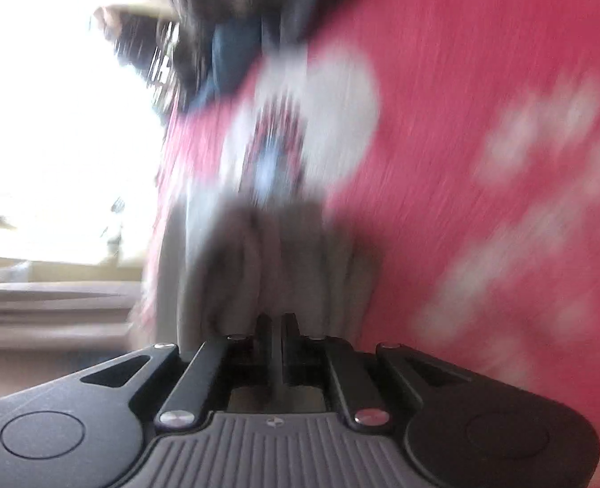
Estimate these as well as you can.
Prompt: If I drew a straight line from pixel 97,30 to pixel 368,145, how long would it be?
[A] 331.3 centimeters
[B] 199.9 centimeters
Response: B

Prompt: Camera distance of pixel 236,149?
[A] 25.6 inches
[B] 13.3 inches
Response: B

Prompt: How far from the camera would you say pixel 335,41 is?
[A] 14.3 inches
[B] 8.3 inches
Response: B

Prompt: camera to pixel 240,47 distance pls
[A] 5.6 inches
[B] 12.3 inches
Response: B

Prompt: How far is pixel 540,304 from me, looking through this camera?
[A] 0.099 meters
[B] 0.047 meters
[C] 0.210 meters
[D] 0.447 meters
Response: A

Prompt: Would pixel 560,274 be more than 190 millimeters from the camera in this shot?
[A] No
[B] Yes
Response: A

